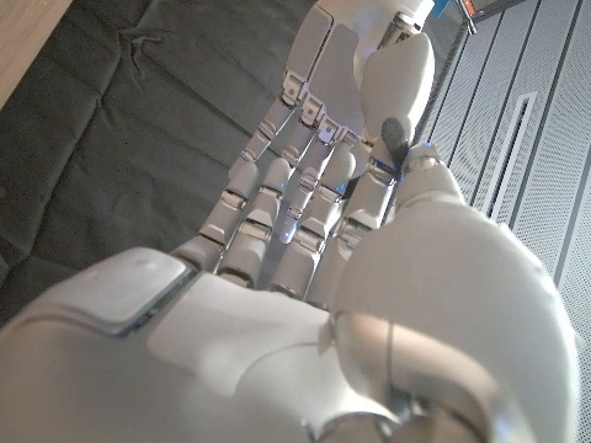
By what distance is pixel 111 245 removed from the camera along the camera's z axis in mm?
523

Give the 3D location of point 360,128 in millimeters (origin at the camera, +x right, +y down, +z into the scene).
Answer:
(51, -67, 217)

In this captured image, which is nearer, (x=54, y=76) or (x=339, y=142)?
(x=339, y=142)

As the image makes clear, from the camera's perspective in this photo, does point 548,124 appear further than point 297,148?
Yes

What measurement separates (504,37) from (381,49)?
2.078m

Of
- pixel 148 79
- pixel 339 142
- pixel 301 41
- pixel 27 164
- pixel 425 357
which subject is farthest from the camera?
pixel 148 79

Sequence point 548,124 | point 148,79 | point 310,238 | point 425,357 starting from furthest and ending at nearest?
1. point 548,124
2. point 148,79
3. point 310,238
4. point 425,357

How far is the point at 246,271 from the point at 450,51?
1.148 metres

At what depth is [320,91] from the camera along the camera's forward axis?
0.214m

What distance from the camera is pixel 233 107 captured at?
61.6 cm

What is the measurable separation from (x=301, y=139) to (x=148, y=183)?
0.420 metres

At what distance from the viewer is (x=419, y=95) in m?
0.161

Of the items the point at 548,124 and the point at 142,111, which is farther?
the point at 548,124

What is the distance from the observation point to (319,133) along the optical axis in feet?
0.779

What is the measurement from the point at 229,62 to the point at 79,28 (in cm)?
25.6

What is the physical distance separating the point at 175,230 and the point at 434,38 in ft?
3.137

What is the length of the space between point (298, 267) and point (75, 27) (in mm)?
602

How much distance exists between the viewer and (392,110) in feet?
0.535

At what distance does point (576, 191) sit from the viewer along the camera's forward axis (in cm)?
110.2

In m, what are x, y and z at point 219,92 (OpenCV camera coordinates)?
(-0.162, -0.254, 0.598)

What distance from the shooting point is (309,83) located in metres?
0.215

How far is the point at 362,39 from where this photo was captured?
19.3 cm

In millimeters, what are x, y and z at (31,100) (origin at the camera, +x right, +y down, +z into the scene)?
(-425, -180, 453)
